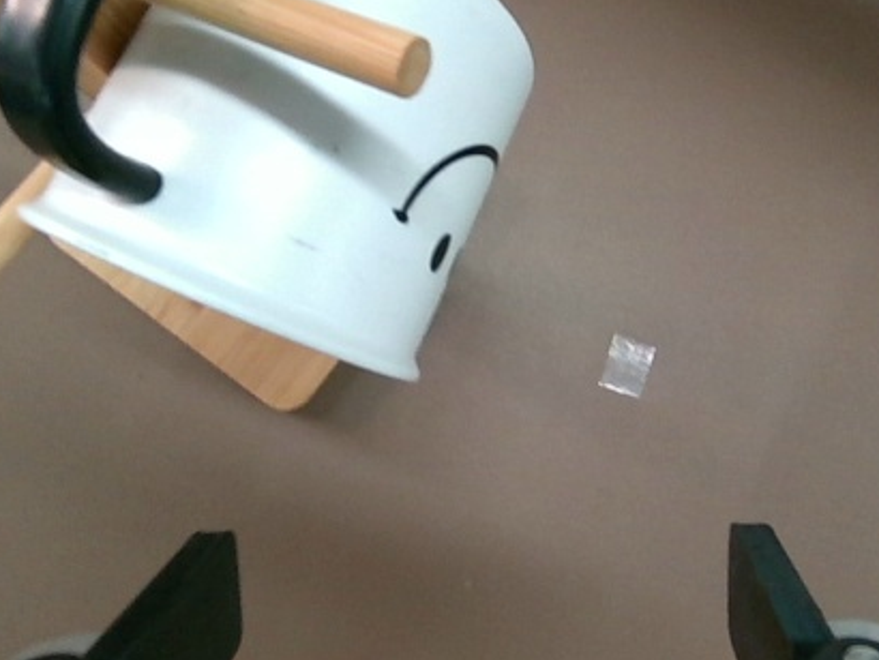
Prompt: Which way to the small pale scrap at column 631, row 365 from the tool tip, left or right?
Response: Looks like right.

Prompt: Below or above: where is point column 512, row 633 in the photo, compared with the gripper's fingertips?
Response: In the photo, point column 512, row 633 is below the gripper's fingertips.

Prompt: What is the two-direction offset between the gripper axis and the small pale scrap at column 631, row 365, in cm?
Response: The gripper should go 5.9 cm to the right and 3.6 cm down.

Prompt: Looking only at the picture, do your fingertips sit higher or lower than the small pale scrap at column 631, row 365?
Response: In the picture, the fingertips appear lower than the small pale scrap at column 631, row 365.

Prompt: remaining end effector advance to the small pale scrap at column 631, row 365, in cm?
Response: 28.7 cm in the pointing direction.

